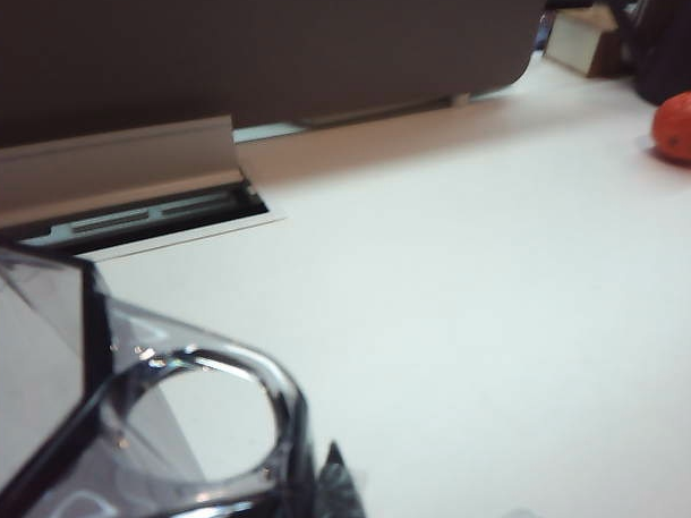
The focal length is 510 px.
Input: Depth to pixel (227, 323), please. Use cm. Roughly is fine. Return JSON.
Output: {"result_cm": 37}
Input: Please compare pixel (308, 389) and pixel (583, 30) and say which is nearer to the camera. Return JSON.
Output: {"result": "pixel (308, 389)"}
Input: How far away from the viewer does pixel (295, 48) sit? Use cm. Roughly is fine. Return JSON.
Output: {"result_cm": 53}
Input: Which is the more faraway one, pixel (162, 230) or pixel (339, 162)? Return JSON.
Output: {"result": "pixel (339, 162)"}
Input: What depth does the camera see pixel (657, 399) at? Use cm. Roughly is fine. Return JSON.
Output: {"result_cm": 33}
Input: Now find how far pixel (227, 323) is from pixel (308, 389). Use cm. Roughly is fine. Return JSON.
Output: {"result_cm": 8}
